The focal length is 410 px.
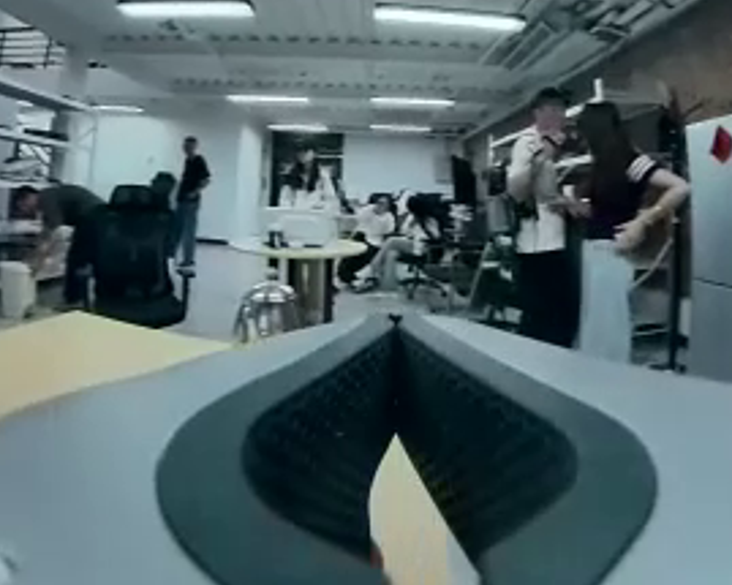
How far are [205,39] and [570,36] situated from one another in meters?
3.834

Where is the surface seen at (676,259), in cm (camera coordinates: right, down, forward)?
(193.0, -4.7, 229.4)

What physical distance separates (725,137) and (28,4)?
5.467 meters

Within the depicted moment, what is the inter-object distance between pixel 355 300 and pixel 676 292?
2.888 meters

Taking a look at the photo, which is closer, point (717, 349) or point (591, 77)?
point (717, 349)

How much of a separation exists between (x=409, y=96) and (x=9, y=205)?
5258 mm

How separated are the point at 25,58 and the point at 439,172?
639.6 centimetres

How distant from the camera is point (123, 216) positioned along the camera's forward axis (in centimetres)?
228.5

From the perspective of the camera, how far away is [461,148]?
16.759 feet

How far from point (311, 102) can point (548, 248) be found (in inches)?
138.94

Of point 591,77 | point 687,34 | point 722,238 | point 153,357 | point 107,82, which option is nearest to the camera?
point 153,357

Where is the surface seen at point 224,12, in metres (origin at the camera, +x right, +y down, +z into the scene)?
(-1.109, -1.962, 2.437)

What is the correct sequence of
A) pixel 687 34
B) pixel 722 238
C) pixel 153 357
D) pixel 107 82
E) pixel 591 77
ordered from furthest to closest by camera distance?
pixel 107 82 > pixel 591 77 > pixel 687 34 > pixel 722 238 > pixel 153 357

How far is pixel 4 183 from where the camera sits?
9.210ft

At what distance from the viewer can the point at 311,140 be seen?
5.022 metres

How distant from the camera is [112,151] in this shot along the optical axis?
4514 millimetres

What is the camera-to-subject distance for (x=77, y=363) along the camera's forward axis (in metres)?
0.843

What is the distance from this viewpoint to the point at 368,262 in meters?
4.658

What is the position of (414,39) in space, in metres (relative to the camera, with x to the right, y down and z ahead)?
(0.521, -2.595, 3.689)

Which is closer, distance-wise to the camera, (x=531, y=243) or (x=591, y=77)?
(x=531, y=243)

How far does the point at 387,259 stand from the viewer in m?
4.577

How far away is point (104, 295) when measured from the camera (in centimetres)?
228.9
